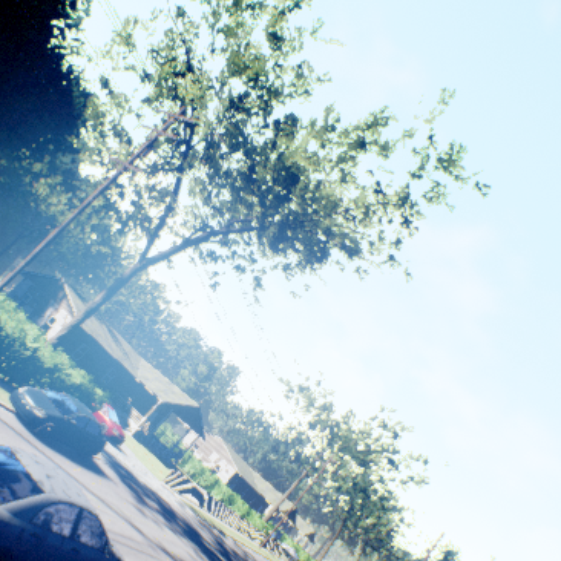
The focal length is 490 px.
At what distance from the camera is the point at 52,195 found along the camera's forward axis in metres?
73.9

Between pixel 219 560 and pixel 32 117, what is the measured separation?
4874cm

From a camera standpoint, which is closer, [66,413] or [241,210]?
[66,413]

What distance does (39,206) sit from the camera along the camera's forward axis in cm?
7180

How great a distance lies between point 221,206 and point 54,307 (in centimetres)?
2244

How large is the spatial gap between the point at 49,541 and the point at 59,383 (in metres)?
16.9

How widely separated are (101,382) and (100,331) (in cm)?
525

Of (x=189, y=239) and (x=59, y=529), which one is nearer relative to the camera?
(x=59, y=529)

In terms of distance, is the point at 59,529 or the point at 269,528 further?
the point at 269,528

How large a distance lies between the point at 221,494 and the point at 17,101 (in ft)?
161

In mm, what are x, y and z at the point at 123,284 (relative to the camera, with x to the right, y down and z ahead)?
(-8250, 259, 24743)

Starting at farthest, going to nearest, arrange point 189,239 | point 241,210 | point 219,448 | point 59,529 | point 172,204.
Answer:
point 219,448
point 241,210
point 189,239
point 172,204
point 59,529

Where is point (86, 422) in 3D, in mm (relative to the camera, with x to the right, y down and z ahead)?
(-7751, 5653, 18132)

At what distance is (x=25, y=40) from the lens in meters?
48.7

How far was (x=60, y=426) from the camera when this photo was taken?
16.8m

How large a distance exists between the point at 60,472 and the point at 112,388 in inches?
1640

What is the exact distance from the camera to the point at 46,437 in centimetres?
1667

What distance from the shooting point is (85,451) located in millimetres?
18695

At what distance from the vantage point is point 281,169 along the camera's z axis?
2467 centimetres

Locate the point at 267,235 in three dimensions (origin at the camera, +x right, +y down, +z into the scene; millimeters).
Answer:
(-845, -2168, 25667)

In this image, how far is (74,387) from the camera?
2268 cm

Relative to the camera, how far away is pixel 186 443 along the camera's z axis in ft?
237

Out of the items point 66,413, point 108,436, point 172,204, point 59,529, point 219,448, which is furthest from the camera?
point 219,448
